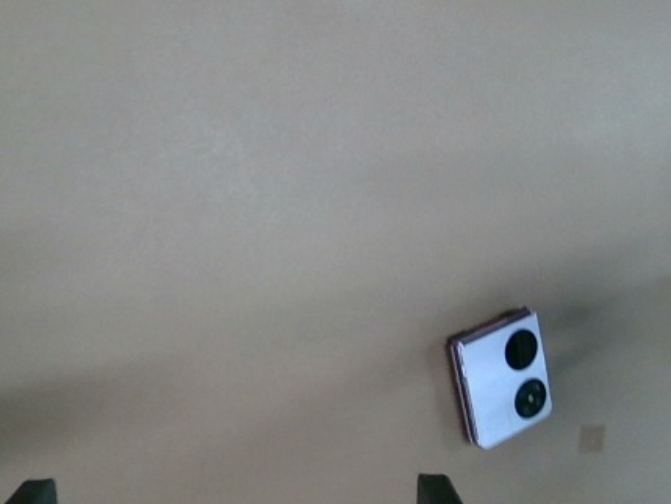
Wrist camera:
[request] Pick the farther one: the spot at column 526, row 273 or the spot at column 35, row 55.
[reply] spot at column 526, row 273
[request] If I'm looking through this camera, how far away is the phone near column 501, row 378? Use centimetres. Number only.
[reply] 45.4
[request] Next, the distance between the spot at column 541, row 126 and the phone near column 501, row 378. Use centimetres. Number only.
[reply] 19.2
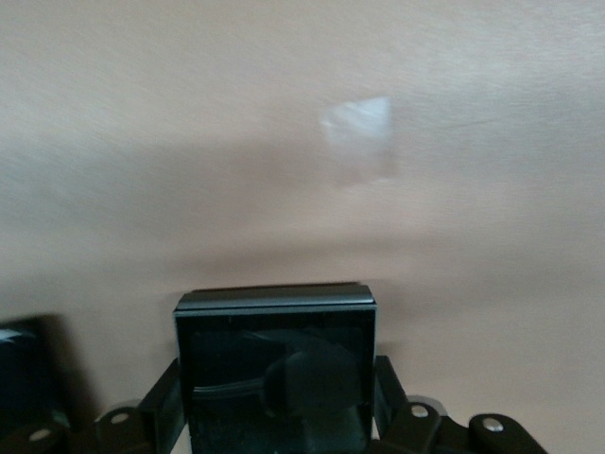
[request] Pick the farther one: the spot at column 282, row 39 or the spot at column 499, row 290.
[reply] spot at column 499, row 290
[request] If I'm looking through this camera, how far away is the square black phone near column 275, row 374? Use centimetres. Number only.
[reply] 13.3
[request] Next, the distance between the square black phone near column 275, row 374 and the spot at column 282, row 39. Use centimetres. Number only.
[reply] 11.6
